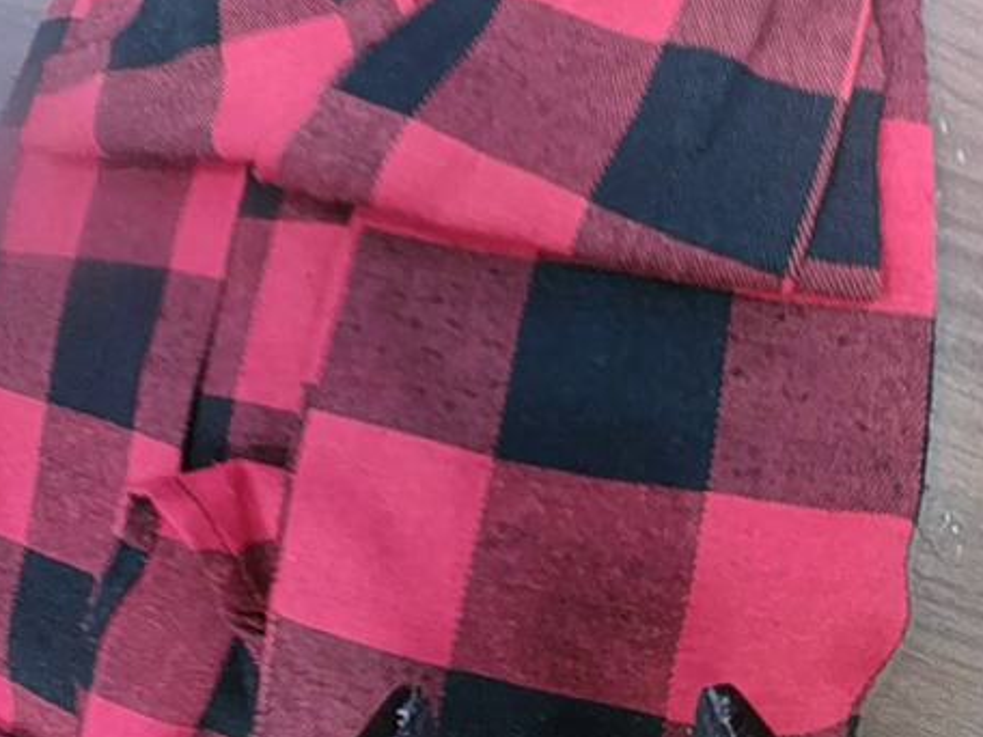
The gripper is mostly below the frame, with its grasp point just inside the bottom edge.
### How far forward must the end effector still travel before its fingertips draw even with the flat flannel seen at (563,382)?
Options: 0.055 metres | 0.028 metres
0.055 metres

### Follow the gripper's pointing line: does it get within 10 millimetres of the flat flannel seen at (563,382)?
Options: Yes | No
No

